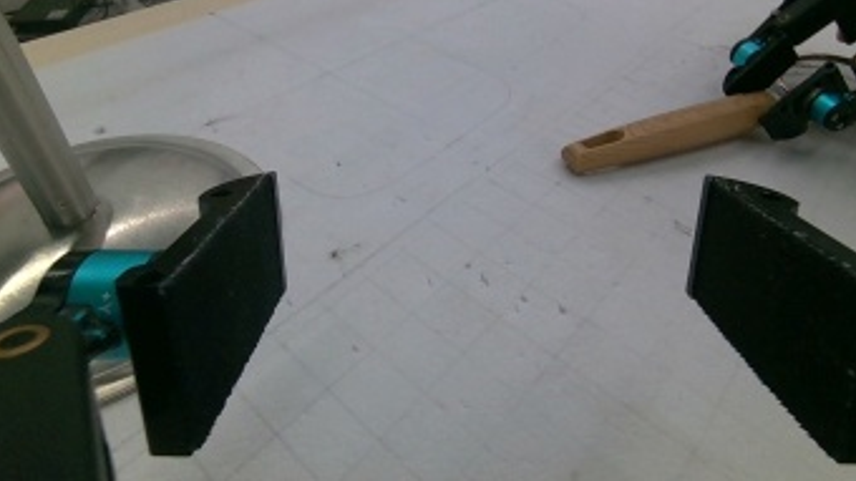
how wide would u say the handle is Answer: 22 mm.
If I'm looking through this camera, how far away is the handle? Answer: 267 mm.
